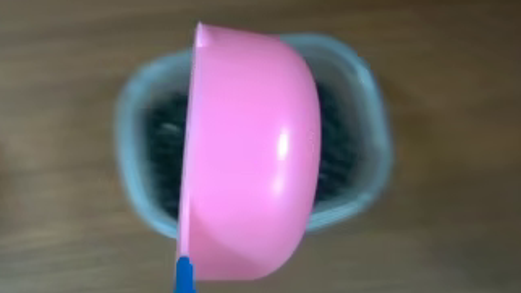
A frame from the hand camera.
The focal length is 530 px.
**Question:** Whats the length of the pink scoop
[inches]
**Answer:** 2.6

**Question:** The pink scoop — depth in inches?
**Answer:** 5.0

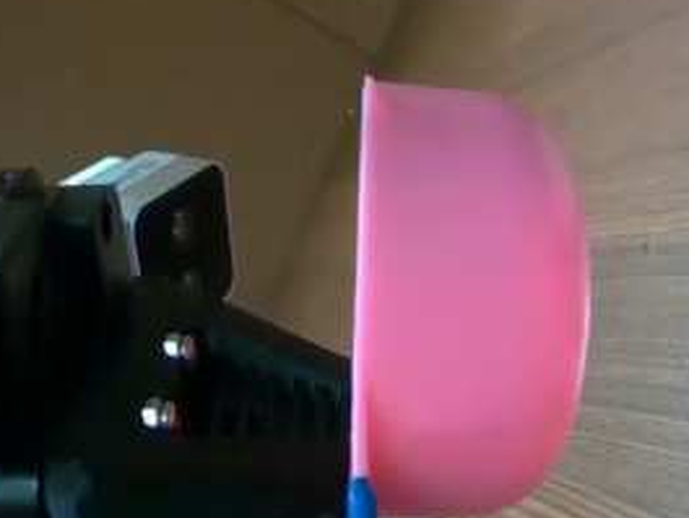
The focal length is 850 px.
**Question:** The pink scoop — depth in inches?
**Answer:** 4.3

